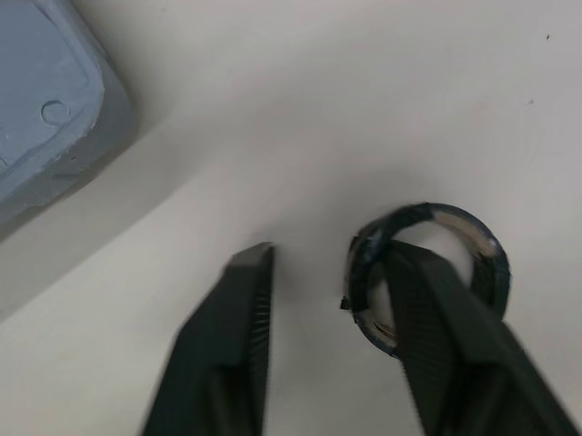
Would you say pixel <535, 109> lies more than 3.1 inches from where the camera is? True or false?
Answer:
true
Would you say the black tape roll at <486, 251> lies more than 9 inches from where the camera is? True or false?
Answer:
false
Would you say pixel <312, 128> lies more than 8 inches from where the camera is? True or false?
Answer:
false
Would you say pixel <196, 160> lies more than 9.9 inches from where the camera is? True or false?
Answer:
false
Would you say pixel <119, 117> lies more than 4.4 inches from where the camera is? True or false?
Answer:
false
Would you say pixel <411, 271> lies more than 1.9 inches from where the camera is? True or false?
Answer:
true
